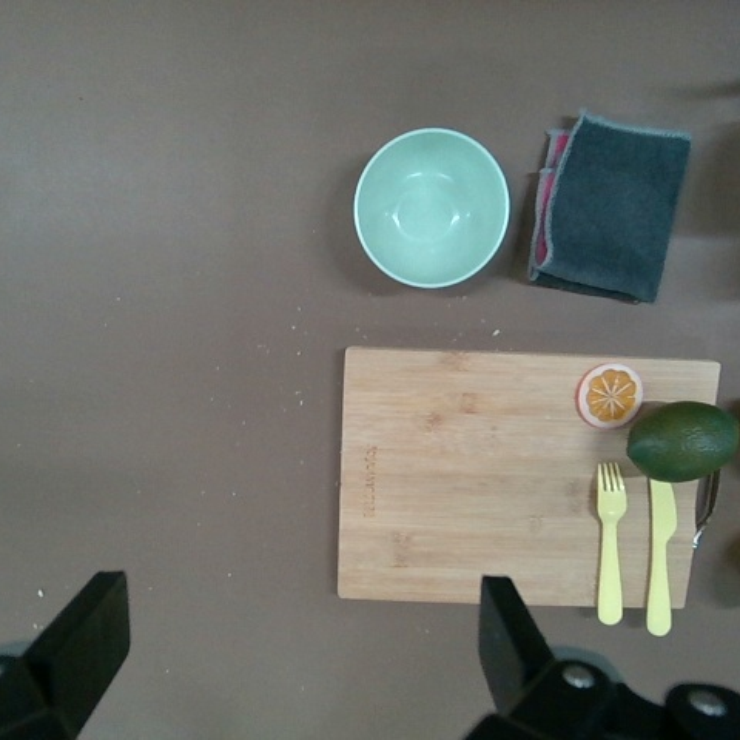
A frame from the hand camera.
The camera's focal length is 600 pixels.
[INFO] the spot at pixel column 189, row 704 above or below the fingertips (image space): below
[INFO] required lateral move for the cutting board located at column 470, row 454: right
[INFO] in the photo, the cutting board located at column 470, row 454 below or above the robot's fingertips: above
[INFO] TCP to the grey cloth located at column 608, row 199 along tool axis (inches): 14
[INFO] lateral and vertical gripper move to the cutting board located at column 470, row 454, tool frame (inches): right by 5, down by 2
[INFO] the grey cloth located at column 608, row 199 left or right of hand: right
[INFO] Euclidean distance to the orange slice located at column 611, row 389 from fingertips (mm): 427
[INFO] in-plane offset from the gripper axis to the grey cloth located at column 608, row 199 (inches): right by 9, up by 6
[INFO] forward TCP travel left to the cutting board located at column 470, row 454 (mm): 366
